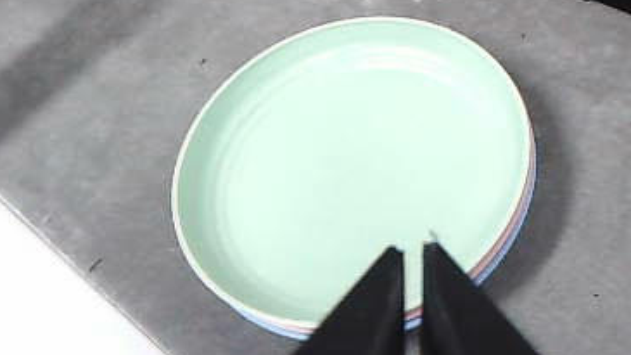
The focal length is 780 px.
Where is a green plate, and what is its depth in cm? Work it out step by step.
Pixel: (353, 163)
Endpoints: (171, 198), (535, 154)
Size in pixels = sqrt((535 - 171)^2 + (198 - 154)^2) = 367 px
Real size ≈ 20.3 cm
Distance from the camera = focal length * real size / size in pixels = 780 * 20.3 / 367 = 43.1 cm
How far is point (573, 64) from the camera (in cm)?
48.2
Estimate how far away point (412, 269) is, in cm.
41.1
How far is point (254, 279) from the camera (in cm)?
42.0
